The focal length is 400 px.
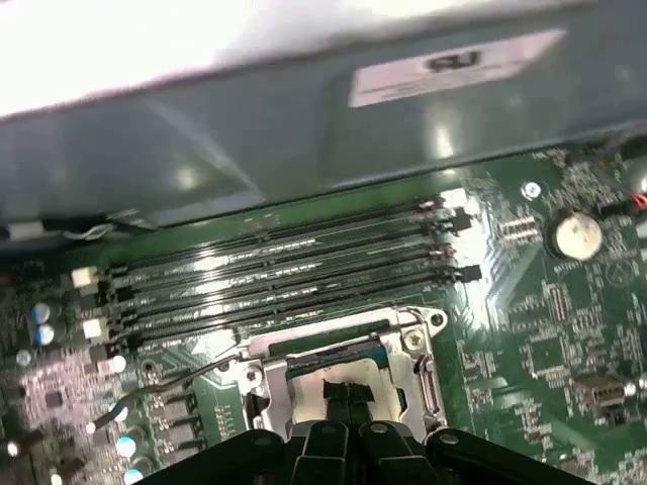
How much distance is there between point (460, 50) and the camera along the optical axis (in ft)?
0.185

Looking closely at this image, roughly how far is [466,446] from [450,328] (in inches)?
3.07

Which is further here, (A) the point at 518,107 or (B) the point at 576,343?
(B) the point at 576,343

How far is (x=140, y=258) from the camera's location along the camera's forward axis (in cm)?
17.2

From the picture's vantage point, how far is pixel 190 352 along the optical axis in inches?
6.85

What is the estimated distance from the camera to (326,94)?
0.209 ft

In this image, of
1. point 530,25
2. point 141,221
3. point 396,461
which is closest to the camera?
point 530,25

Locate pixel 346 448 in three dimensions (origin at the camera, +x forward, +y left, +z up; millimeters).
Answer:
(101, -6, -51)

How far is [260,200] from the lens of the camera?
164 millimetres

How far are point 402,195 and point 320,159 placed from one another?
2.86 inches

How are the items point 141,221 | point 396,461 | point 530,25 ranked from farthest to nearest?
1. point 141,221
2. point 396,461
3. point 530,25

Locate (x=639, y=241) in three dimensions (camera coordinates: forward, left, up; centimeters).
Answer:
(17.8, -14.3, 0.3)

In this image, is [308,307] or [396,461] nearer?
[396,461]

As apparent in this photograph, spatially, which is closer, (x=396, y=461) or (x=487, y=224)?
(x=396, y=461)

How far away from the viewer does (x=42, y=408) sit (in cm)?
17.3

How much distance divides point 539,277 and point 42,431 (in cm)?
22.9

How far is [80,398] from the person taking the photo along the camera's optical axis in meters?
0.173

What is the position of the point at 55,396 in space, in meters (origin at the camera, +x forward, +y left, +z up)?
(0.173, 0.116, -0.065)

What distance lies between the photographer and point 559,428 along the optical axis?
0.178 m

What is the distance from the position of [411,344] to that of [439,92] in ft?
0.396

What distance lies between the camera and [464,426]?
0.177 m

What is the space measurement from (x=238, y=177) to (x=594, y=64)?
0.086m

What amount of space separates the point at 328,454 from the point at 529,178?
145mm
